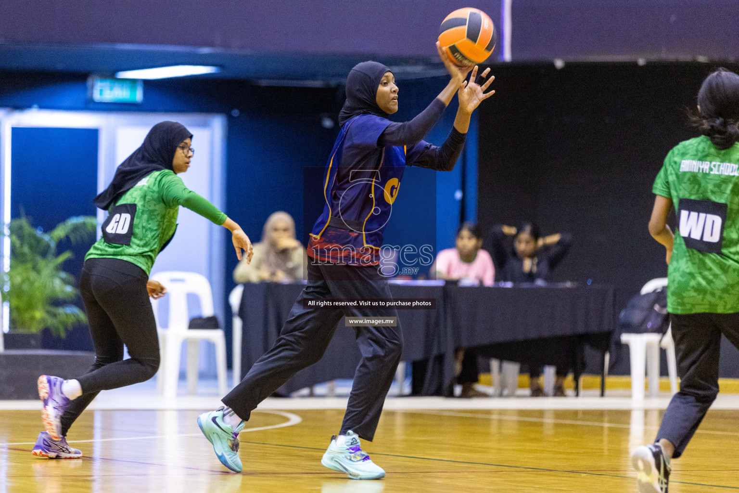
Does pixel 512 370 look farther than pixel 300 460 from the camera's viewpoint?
Yes

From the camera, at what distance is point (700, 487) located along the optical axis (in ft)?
24.4

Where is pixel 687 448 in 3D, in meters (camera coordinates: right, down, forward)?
(1.64, 1.04, 10.28)

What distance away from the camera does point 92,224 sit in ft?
69.2

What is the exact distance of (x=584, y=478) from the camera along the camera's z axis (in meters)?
7.85

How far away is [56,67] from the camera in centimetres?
2223

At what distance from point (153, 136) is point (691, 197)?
3109mm

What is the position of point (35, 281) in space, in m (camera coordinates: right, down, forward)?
(-3.17, 0.34, 18.83)

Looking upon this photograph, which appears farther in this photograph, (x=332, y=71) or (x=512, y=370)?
(x=332, y=71)

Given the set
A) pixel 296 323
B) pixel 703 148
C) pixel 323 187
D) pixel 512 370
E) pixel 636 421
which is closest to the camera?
pixel 703 148

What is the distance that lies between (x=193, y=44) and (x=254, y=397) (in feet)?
37.3

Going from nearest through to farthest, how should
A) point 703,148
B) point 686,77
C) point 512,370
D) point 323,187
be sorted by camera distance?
1. point 703,148
2. point 323,187
3. point 512,370
4. point 686,77

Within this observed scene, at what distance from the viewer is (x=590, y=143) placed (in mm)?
22125

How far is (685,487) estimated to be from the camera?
7.39 m

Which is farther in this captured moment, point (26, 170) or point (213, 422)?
point (26, 170)

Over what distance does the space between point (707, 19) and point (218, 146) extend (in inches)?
286

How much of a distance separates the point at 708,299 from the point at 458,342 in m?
10.3

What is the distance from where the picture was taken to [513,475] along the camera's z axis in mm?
8000

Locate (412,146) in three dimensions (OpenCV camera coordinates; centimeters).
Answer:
(17, -40, 792)

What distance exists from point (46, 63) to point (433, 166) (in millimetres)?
14485

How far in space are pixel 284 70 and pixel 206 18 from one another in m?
3.51

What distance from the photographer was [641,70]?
21.6m

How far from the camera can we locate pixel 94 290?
844 centimetres
